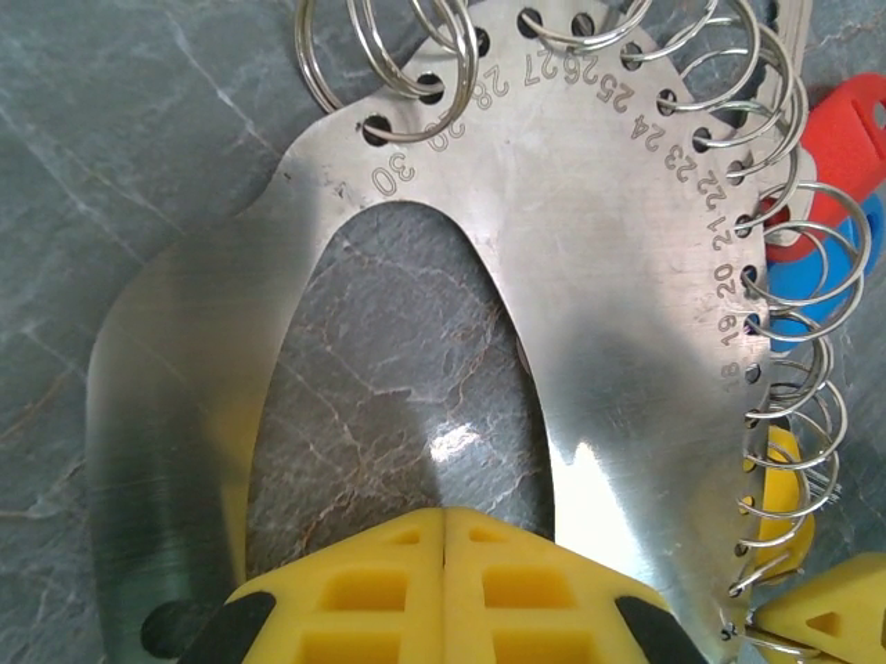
From the lens, the blue key near column 792, row 280 is about 109 millimeters away.
The in-plane displacement between the gripper axis and the blue key near column 792, row 280 amounts to 70 millimeters to the right and 34 millimeters up.
